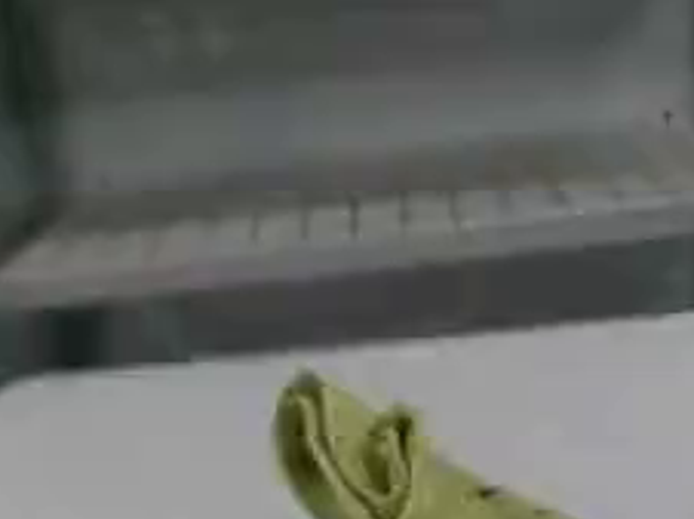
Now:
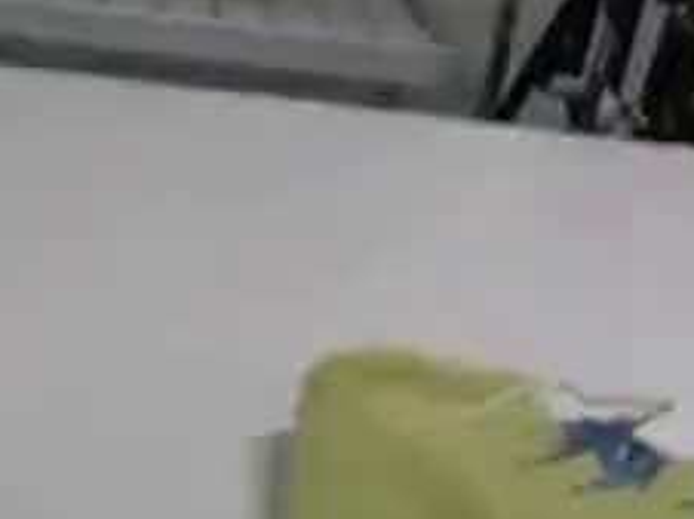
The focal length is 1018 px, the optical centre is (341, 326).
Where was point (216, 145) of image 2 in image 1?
out of view
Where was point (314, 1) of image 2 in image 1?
[643, 162]
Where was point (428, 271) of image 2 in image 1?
out of view
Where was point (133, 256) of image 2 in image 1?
out of view
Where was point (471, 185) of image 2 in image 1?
out of view
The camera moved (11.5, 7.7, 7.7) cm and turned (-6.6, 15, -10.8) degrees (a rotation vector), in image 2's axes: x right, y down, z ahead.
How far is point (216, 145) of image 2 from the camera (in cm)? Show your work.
In image 1: out of view, so can't triangulate
Depth by eye ≈ 50.9 cm
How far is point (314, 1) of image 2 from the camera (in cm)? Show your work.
In image 1: (643, 162)
Lens distortion: small
Corrected for the turn = (643, 162) rotated by (6.6, -15, 10.8) degrees = (408, 83)
Shift in x = 408 - 314 = 94 px
Pixels from centre = 408 - 341 = 67 px
Depth = (focal length * move right - pixels from centre * move ahead) / shift = (1018 * 11.5 - 67 * 7.7) / 94 = (11707 - 515.9) / 94 = 11191.1 / 94 = 119.1 cm
